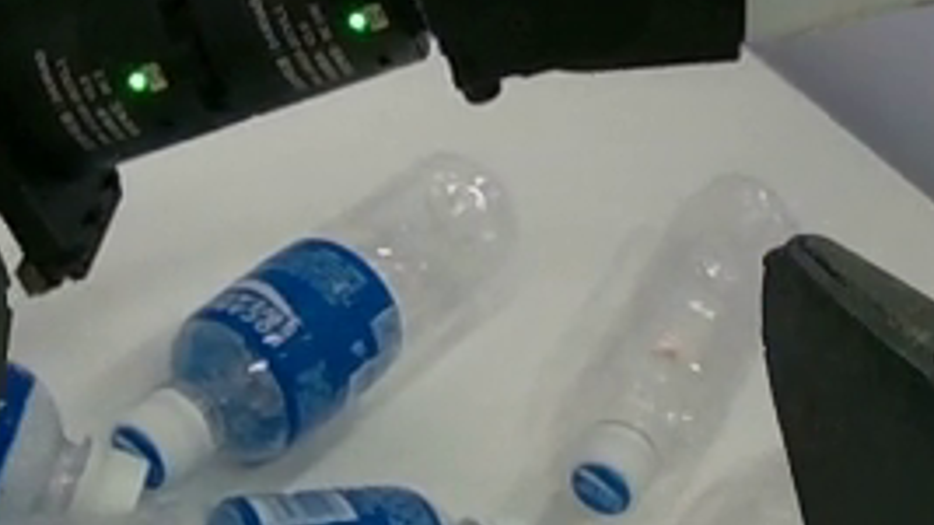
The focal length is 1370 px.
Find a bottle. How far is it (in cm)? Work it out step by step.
Position in the image: (376, 292)
Edge pixels: (272, 255), (362, 397)
Apparent span = √((362 − 272)² + (397 − 255)²) = 168 px
True span ≈ 6.4 cm
Distance = focal length × true span ÷ apparent span = 1370 × 6.4 ÷ 168 = 52.2 cm
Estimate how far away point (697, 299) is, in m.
0.658
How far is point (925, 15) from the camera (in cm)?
87.6
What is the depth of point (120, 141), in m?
0.349
